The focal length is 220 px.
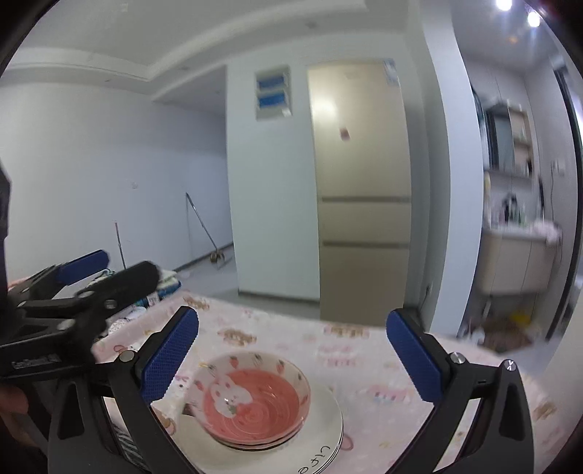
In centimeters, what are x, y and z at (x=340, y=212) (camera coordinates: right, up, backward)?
(26.9, 16.9, -116.7)

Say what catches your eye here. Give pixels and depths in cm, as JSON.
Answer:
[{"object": "beige fridge", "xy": [361, 182], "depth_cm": 109.3}, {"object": "pink cartoon cloth", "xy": [372, 368], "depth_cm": 32.9}]

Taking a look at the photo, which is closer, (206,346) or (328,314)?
(206,346)

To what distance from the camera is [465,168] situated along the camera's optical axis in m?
0.915

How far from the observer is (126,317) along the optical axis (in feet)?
1.454

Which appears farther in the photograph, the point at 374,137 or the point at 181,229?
the point at 181,229

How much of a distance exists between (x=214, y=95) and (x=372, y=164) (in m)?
2.570

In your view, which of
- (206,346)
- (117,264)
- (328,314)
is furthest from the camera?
(117,264)

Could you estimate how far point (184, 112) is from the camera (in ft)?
8.562

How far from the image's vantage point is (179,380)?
0.995ft

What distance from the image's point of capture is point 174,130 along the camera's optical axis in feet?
8.257

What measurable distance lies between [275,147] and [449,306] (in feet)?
5.727

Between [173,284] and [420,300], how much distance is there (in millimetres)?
1721

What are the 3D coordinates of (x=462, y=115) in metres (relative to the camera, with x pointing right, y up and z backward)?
(0.981, 0.732, -0.832)

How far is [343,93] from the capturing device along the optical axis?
3.239 ft

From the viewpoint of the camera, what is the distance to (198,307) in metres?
0.564

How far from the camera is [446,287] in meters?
1.113

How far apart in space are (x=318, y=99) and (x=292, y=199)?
2.881 feet
